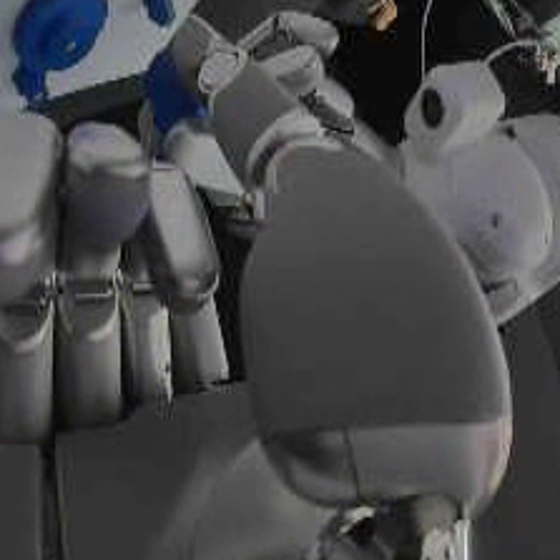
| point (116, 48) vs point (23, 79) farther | point (116, 48) |
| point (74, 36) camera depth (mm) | 144 |
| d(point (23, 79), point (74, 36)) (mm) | 45 |
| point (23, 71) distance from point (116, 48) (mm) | 94 |
